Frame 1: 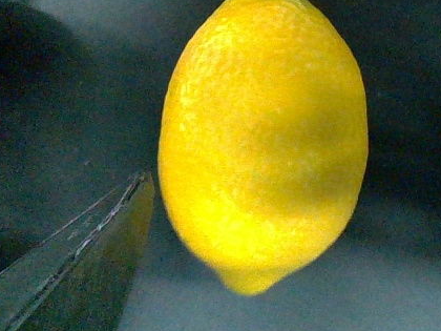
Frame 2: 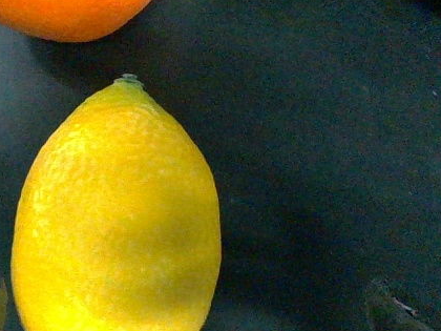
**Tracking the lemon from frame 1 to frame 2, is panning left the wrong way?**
no

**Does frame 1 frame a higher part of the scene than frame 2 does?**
no

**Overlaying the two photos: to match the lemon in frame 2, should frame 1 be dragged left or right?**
left

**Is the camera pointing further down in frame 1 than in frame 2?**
yes

